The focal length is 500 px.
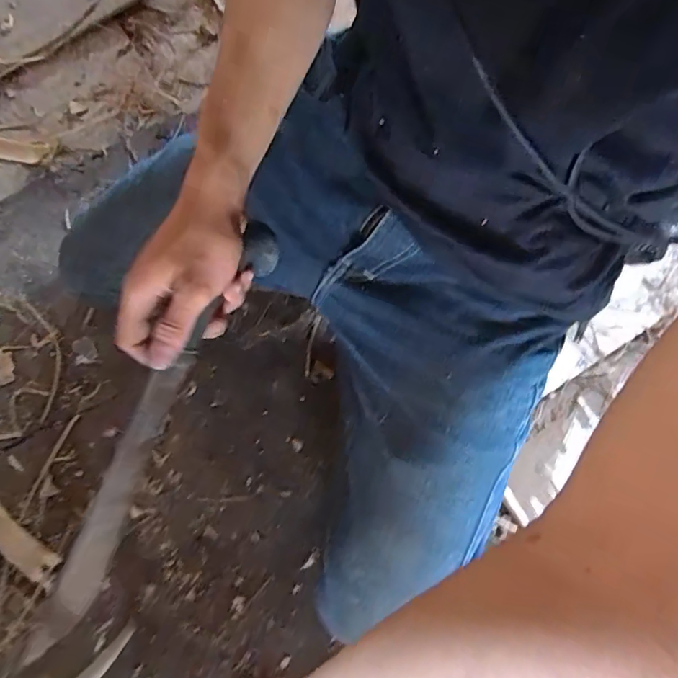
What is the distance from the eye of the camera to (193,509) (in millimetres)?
683

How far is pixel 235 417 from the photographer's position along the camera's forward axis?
71.2 cm

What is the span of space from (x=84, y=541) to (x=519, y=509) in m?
0.537

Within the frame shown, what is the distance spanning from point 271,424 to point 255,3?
0.497m

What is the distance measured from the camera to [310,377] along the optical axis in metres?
0.708

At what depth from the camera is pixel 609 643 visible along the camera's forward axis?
12.0 cm

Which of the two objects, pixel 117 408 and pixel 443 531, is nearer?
pixel 443 531

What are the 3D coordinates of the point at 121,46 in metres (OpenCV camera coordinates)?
(-0.357, -0.483, 0.821)

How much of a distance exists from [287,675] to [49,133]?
2.826ft

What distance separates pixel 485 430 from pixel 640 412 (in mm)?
322

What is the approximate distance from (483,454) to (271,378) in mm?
344

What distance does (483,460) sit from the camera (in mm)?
464

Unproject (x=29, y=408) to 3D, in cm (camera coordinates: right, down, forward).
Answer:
(-44.1, 9.8, 71.8)

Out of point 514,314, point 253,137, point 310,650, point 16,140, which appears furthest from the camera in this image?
point 16,140

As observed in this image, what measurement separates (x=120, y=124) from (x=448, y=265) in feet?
2.072

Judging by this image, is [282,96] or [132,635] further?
[132,635]

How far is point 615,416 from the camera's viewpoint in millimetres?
157

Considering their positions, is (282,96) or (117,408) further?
(117,408)

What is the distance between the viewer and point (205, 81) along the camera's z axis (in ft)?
2.791

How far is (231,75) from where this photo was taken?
0.363 meters

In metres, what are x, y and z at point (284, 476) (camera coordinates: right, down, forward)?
(-0.072, 0.186, 0.683)

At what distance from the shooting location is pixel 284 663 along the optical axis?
0.637m

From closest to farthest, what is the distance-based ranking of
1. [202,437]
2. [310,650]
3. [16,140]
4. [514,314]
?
[514,314] < [310,650] < [202,437] < [16,140]
